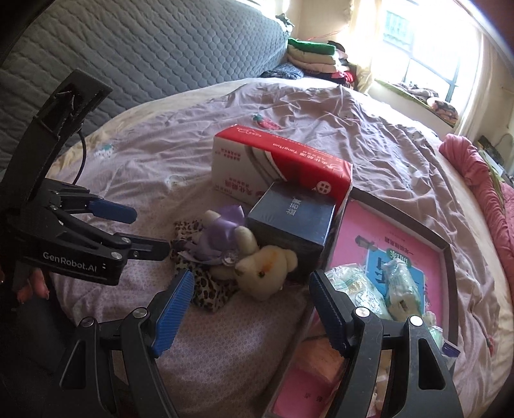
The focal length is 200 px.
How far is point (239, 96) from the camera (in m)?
0.543
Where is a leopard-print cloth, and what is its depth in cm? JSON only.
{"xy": [205, 289], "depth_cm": 17.4}
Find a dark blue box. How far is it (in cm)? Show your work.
Position in the image: (292, 225)
Opposite edges: (248, 213), (325, 245)
Size in the image = sqrt((325 - 248)^2 + (245 - 213)^2) = 83 px
Real size ≈ 7.5 cm
Depth = focal length * real size / size in the image = 200 * 7.5 / 83 = 18.1 cm
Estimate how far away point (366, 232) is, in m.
0.246
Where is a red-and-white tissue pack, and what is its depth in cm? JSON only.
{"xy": [273, 167], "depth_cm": 22.3}
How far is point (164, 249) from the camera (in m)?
0.155
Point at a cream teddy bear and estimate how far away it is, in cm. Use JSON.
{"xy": [257, 267], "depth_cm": 16.6}
